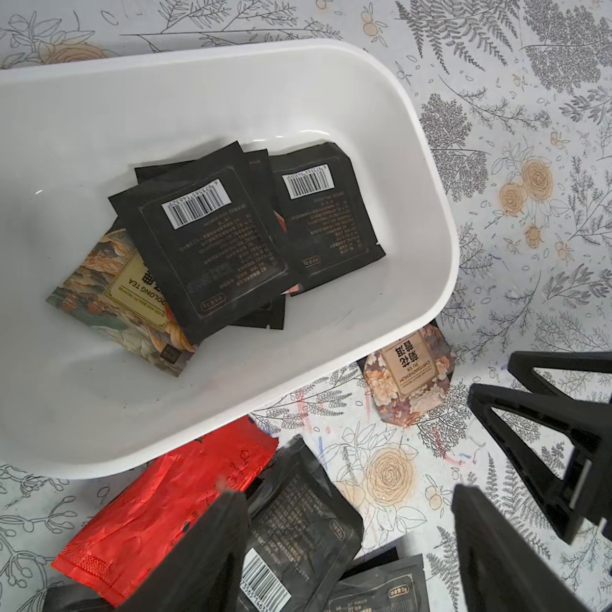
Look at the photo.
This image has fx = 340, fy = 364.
(1) If you had to nudge the red sachet seen at (119, 549) out of the gripper's reach, which direction, left or right, in the camera frame would you nudge it?
Solution: left
(2) Where, left or right, would the red sachet seen at (119, 549) be in a top-bottom flipped copy of the picture?
Solution: left
